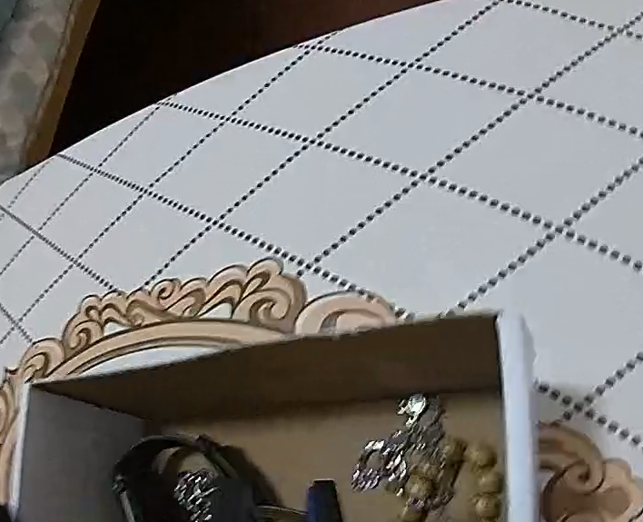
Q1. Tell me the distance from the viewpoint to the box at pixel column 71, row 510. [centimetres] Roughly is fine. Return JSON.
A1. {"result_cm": 19}

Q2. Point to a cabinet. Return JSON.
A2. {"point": null}

